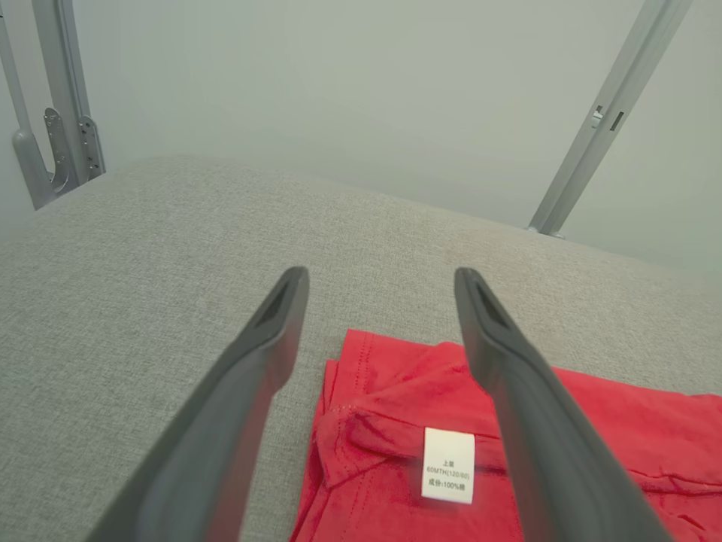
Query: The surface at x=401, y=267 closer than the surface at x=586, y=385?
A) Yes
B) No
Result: B
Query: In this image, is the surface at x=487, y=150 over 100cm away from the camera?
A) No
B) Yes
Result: A
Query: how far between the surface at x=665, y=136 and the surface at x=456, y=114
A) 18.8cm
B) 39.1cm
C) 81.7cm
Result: B
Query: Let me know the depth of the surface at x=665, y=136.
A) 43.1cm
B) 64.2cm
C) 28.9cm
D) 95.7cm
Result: B
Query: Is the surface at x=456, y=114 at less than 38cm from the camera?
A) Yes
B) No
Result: B
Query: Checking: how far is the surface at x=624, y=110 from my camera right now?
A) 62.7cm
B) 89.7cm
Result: A
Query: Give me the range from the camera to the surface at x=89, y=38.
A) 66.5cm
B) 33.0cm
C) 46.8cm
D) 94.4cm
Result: A
